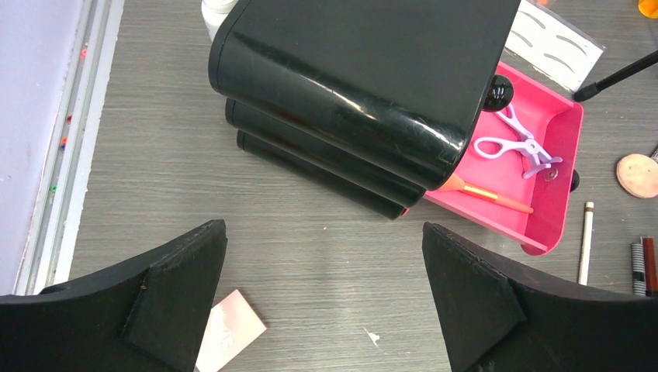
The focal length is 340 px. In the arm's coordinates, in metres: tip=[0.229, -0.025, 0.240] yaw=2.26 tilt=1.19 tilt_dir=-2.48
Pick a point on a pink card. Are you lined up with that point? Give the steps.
Pink card: pixel (236, 327)
Where the gripper would land if lowered straight down: (309, 270)
Error right in the image ≈ -0.073 m
Error up in the image ≈ -0.058 m
Image right, in the arm's axes = (cos(yaw), sin(yaw)) = (cos(2.26), sin(2.26)) = (-0.636, 0.772)
Image up, in the arm's axes = (-sin(yaw), cos(yaw)) = (-0.772, -0.636)
Move = error right × image right + error up × image up = -0.073 × (-0.636, 0.772) + (-0.058) × (-0.772, -0.636) = (0.091, -0.019) m
New position = tip + move = (0.229, -0.025) + (0.091, -0.019) = (0.320, -0.044) m
Length of the move = √(0.091² + (-0.019)²) = 0.093 m
Lined up (within 0.02 m)? 0.093 ≥ 0.02, so no
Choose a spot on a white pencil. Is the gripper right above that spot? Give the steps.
White pencil: pixel (586, 248)
Where the gripper would land if lowered straight down: (309, 270)
Error right in the image ≈ 0.332 m
Error up in the image ≈ 0.027 m
Image right, in the arm's axes = (cos(yaw), sin(yaw)) = (cos(2.26), sin(2.26)) = (-0.636, 0.772)
Image up, in the arm's axes = (-sin(yaw), cos(yaw)) = (-0.772, -0.636)
Move = error right × image right + error up × image up = 0.332 × (-0.636, 0.772) + 0.027 × (-0.772, -0.636) = (-0.232, 0.239) m
New position = tip + move = (0.229, -0.025) + (-0.232, 0.239) = (-0.003, 0.214) m
Length of the move = √((-0.232)² + 0.239²) = 0.333 m
Lined up (within 0.02 m)? 0.333 ≥ 0.02, so no
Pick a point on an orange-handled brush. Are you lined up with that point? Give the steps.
Orange-handled brush: pixel (487, 195)
Where the gripper would land if lowered straight down: (309, 270)
Error right in the image ≈ 0.176 m
Error up in the image ≈ 0.069 m
Image right, in the arm's axes = (cos(yaw), sin(yaw)) = (cos(2.26), sin(2.26)) = (-0.636, 0.772)
Image up, in the arm's axes = (-sin(yaw), cos(yaw)) = (-0.772, -0.636)
Move = error right × image right + error up × image up = 0.176 × (-0.636, 0.772) + 0.069 × (-0.772, -0.636) = (-0.165, 0.092) m
New position = tip + move = (0.229, -0.025) + (-0.165, 0.092) = (0.064, 0.067) m
Length of the move = √((-0.165)² + 0.092²) = 0.189 m
Lined up (within 0.02 m)? 0.189 ≥ 0.02, so no
